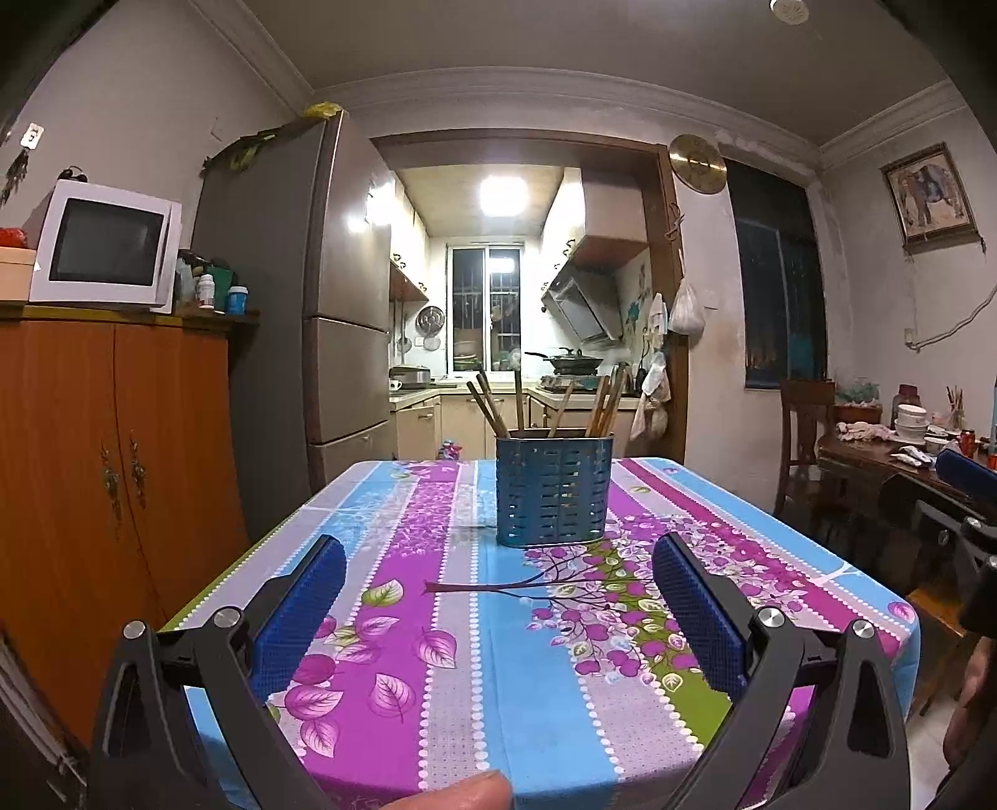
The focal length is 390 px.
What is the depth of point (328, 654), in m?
0.257
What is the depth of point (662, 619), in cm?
30.2
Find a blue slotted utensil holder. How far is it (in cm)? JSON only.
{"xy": [552, 490], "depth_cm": 46.2}
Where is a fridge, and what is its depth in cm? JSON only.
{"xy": [312, 300], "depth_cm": 92.0}
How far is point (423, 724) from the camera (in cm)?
19.6
